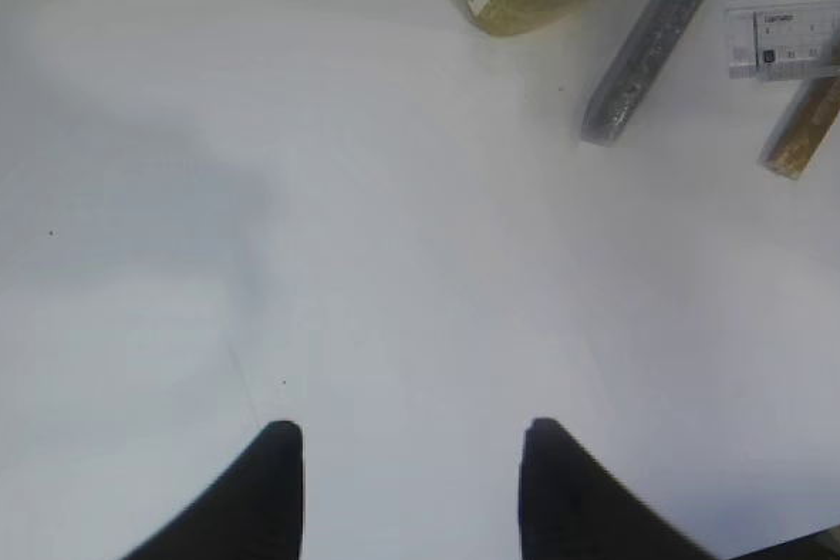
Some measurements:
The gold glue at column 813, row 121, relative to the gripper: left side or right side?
right

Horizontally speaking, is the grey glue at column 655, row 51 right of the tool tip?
yes

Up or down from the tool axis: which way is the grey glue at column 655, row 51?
up

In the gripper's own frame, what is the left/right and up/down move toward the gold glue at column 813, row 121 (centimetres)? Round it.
right by 18 centimetres, then up by 3 centimetres

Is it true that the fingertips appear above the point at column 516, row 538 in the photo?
yes

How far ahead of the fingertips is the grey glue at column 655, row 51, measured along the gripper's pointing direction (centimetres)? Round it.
21 centimetres

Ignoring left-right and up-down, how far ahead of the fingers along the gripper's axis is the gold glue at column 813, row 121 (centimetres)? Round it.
21 centimetres

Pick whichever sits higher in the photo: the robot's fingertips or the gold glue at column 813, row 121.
the gold glue at column 813, row 121

